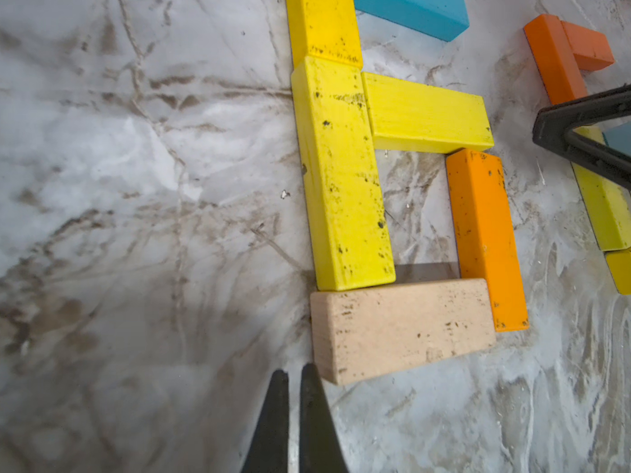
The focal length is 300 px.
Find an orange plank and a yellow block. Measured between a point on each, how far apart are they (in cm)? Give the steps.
Orange plank: pixel (476, 177), depth ≈ 15.8 cm
Yellow block: pixel (353, 258), depth ≈ 11.4 cm
Offset in the image plane ≈ 8.1 cm
Depth offset = 15.8 − 11.4 = 4.4 cm
Total distance = √(offset in the image plane² + depth offset²) = √(8.1² + 4.4²) = 9.2 cm
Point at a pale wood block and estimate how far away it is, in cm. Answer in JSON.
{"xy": [383, 329], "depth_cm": 11.4}
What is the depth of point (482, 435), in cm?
14.3
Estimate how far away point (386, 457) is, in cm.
12.0
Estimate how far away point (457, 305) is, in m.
0.133
